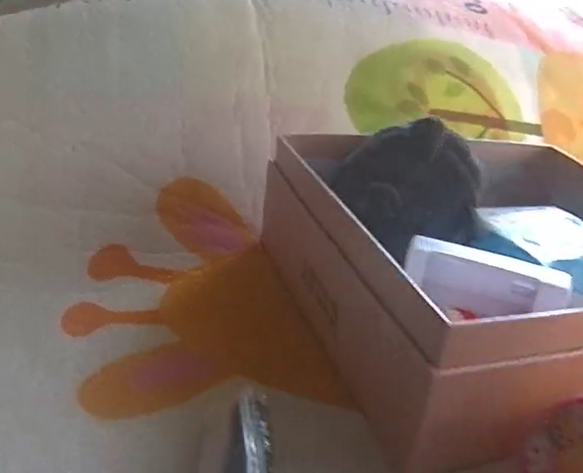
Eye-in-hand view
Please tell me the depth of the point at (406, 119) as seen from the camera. The point at (406, 119) sits about 0.475 meters away.
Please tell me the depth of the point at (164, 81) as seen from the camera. The point at (164, 81) sits about 0.411 meters away.
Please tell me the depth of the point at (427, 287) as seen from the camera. The point at (427, 287) sits about 0.296 meters away.
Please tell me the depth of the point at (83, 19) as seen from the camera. The point at (83, 19) sits about 0.416 meters away.
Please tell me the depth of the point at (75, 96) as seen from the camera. The point at (75, 96) sits about 0.386 meters away.
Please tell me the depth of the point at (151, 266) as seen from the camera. The point at (151, 266) sits about 0.354 meters away.
